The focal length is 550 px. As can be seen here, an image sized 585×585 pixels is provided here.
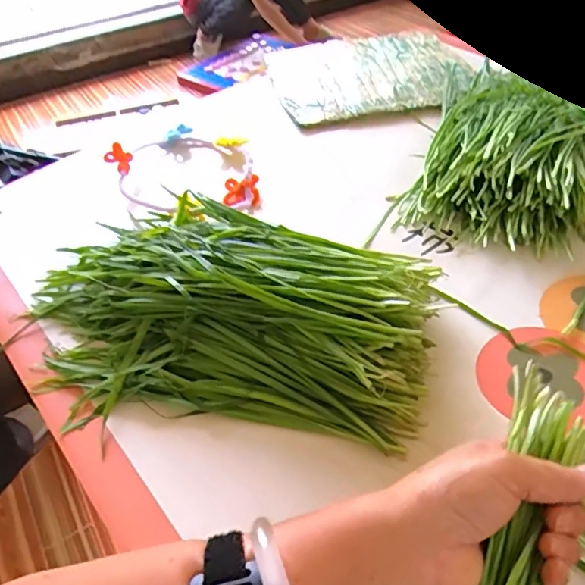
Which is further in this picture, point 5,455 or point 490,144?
point 5,455

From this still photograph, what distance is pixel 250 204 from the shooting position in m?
0.594

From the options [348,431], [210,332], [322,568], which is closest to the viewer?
[322,568]

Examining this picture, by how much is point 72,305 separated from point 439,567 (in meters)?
0.372

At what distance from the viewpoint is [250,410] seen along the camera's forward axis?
1.340ft

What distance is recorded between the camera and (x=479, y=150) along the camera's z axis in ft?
1.833

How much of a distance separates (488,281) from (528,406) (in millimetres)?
197

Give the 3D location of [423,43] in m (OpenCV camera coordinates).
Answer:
(0.205, -0.389, 0.866)

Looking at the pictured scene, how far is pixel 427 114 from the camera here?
718 mm

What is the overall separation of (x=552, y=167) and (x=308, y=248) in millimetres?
270

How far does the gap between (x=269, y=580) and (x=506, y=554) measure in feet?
0.412

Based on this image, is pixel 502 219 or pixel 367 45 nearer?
pixel 502 219

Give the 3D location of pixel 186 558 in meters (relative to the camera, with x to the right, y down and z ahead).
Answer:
(-0.052, 0.131, 0.272)

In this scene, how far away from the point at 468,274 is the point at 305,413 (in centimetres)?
21.0

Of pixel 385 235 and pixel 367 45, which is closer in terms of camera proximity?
pixel 385 235

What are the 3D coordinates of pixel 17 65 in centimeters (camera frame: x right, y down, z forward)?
(-124.4, -102.5, 250.0)

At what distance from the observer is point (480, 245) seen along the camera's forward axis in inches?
20.73

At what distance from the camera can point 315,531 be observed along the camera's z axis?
267 millimetres

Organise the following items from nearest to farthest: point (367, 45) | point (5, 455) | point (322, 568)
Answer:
point (322, 568)
point (367, 45)
point (5, 455)

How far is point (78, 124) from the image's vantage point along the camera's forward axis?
7.731ft

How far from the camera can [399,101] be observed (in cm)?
73.6

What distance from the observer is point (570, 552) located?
0.283m

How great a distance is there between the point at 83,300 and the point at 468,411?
0.337 metres
